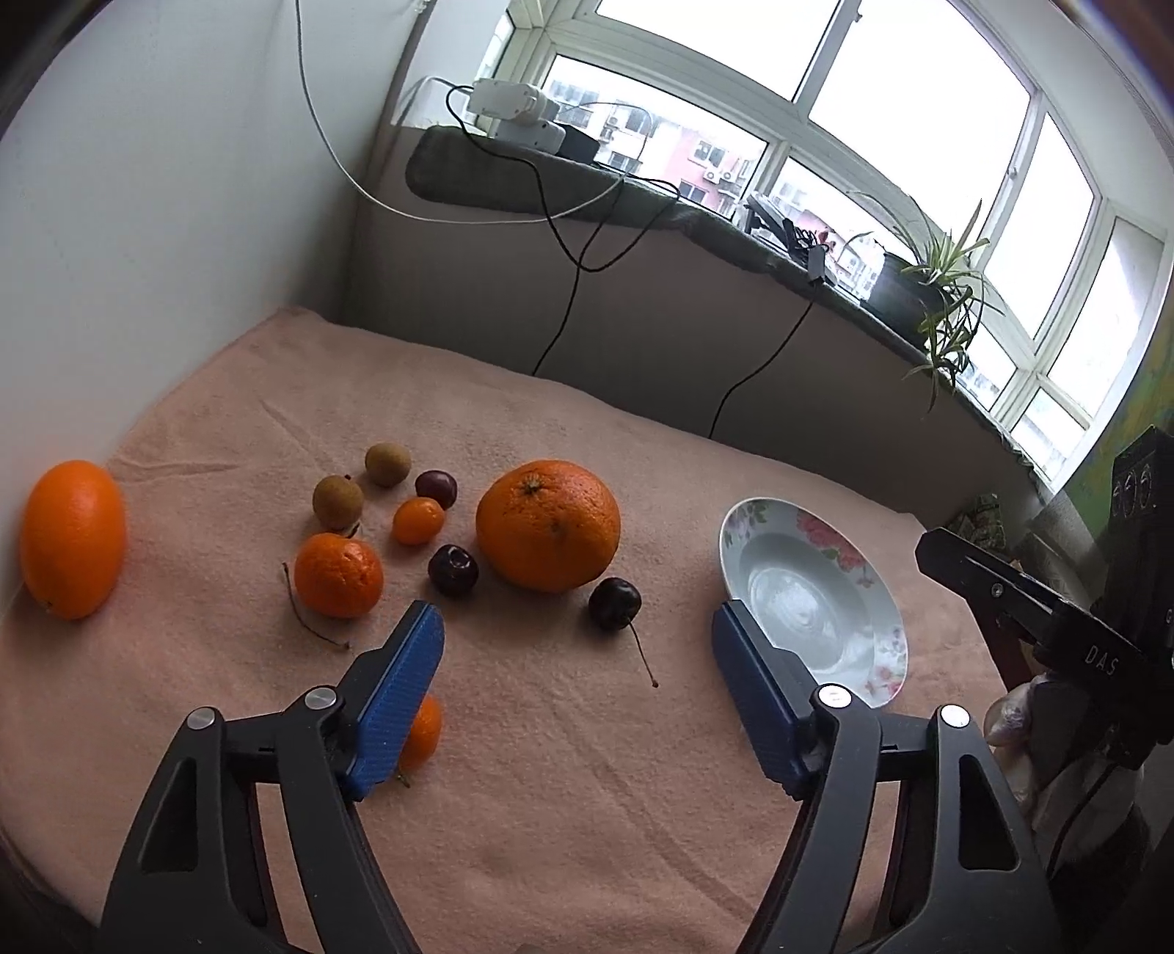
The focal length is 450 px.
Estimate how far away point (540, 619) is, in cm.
21.8
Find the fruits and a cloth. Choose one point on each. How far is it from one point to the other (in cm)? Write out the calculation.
Fruits: pixel (547, 525), depth ≈ 20.5 cm
Cloth: pixel (514, 771), depth ≈ 15.5 cm
Gap across the image ≈ 9.8 cm
Depth gap = 20.5 − 15.5 = 5.0 cm
Distance = √(gap across the image² + depth gap²) = √(9.8² + 5.0²) = 11.0 cm
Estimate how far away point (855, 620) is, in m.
0.288
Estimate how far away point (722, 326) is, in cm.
49.0
